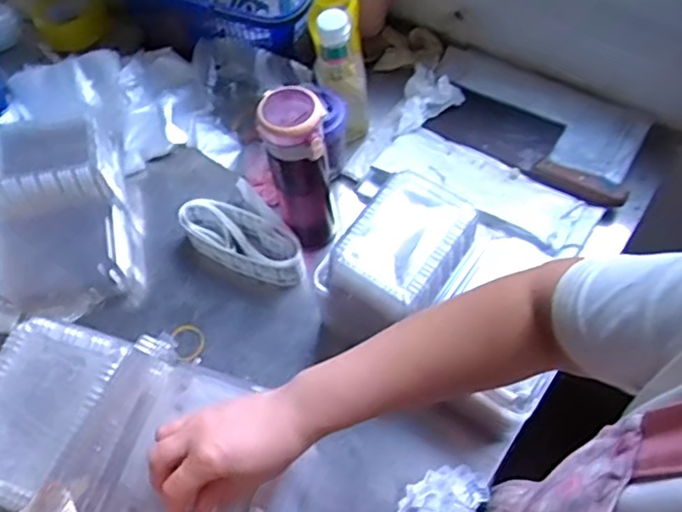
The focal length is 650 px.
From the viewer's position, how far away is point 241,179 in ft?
2.844

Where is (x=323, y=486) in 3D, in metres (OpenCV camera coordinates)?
(-0.019, 0.249, 0.699)

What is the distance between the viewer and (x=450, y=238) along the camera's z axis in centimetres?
67.6

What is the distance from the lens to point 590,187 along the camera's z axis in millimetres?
845

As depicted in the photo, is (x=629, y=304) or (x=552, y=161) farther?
(x=552, y=161)

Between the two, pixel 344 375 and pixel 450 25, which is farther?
pixel 450 25

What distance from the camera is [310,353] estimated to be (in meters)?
0.771

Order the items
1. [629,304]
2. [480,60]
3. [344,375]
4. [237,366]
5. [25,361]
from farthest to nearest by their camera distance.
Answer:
[480,60] > [237,366] > [25,361] > [344,375] > [629,304]

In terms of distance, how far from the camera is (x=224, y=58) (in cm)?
92.0

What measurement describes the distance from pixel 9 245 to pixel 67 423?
0.406 metres

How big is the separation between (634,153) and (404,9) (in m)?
0.410

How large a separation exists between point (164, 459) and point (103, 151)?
1.742ft

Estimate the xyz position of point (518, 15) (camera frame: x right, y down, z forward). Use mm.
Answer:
(253, -343, 922)

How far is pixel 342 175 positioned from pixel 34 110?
455 mm

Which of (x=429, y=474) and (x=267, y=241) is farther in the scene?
(x=267, y=241)

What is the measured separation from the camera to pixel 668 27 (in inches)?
32.12

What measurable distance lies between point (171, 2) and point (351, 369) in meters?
0.647

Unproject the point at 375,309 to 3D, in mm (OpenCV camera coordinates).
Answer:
(36, 56, 675)

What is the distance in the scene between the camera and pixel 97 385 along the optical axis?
526 mm

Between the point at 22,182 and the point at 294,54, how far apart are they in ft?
1.306

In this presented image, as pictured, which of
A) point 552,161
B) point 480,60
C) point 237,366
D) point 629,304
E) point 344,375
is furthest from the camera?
point 480,60

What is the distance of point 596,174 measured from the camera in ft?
2.803

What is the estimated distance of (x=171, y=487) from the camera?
0.487 m
